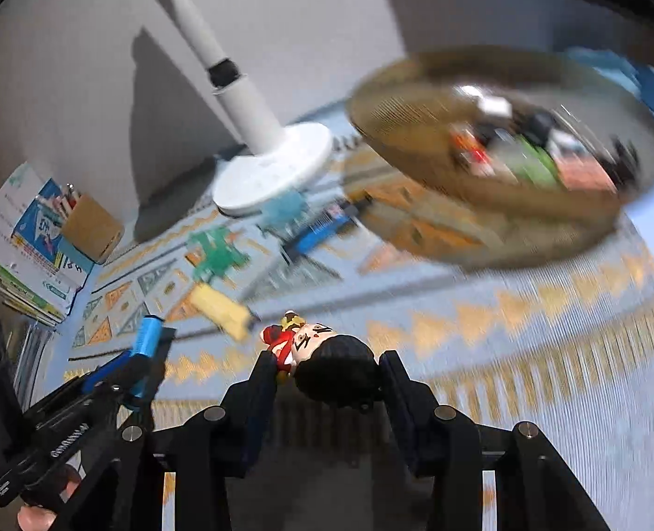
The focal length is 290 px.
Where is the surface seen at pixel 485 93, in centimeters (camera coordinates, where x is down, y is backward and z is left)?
(-19.6, -24.2, -17.6)

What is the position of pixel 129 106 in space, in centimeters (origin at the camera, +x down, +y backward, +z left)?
(-25.1, -31.0, 30.0)

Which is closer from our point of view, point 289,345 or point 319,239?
point 289,345

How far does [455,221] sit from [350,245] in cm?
7.8

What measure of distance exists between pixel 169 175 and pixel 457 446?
521mm

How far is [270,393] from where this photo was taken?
0.096 metres

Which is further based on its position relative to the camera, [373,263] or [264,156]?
[264,156]

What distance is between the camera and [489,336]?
0.440 feet

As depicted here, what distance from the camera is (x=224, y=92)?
0.258 m

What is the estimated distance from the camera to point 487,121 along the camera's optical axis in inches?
8.57

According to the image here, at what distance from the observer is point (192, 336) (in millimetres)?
220

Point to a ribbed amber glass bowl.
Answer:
(397, 127)

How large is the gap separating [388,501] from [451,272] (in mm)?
137

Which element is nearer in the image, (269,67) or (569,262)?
(569,262)

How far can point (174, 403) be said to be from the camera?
185 millimetres

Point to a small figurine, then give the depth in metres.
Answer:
(323, 355), 0.111 metres

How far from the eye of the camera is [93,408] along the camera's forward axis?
0.363 feet

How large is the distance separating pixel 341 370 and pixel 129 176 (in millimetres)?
517

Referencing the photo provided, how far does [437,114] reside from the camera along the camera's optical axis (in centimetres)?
25.4
